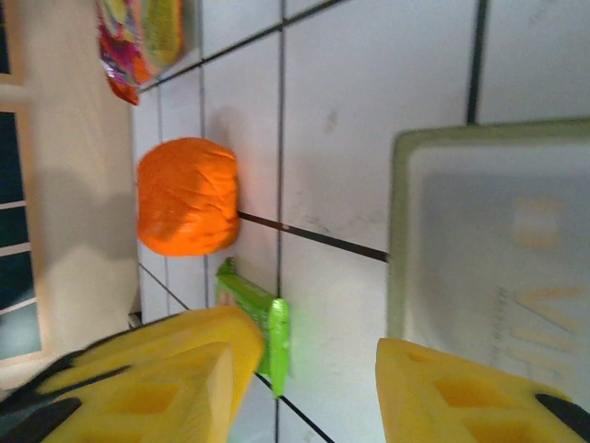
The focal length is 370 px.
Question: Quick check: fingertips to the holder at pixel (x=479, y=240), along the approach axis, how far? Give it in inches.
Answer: Approximately 1.1 inches.

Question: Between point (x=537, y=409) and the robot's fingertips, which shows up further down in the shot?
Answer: In the shot, point (x=537, y=409) appears further down.

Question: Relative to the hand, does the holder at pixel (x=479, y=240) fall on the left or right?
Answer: Going by the photo, right.

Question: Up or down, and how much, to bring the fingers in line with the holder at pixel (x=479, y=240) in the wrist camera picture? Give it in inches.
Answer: 0.8 inches up.

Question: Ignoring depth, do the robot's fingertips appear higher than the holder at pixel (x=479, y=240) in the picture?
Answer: No.

